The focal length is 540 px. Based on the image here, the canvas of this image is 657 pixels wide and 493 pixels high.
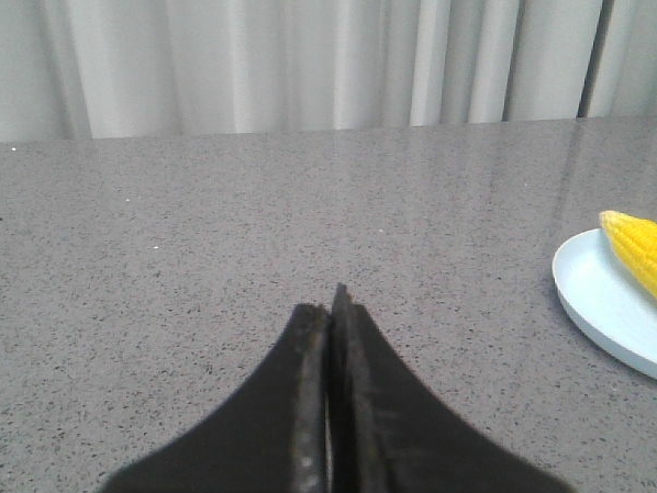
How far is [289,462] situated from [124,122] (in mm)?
699

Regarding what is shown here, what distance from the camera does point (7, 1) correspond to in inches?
24.07

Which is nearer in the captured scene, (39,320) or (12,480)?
(12,480)

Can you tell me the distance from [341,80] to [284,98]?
81mm

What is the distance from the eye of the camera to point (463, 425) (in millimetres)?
75

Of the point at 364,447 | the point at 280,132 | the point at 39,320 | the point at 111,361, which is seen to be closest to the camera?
the point at 364,447

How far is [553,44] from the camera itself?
718mm

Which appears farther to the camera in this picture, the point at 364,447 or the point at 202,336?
the point at 202,336

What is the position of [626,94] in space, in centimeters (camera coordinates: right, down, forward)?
(43.1, -21.9, 77.3)

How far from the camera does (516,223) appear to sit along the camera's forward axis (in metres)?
0.504

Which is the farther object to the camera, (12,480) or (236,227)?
(236,227)

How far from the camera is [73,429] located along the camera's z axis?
12.06 inches

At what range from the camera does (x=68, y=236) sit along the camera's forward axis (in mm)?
484

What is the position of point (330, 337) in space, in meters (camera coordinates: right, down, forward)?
(0.000, 0.019, 0.114)

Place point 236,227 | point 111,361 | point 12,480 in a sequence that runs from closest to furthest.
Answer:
point 12,480 < point 111,361 < point 236,227

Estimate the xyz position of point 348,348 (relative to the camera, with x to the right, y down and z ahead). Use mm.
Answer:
(4, 18, 99)

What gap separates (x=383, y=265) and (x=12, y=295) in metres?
0.284

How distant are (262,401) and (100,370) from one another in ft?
0.989

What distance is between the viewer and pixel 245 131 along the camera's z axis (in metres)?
0.716

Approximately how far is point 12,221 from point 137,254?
144mm

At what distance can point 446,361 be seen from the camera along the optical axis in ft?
1.145

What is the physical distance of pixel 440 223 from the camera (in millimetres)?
503

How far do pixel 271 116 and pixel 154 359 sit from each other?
448mm
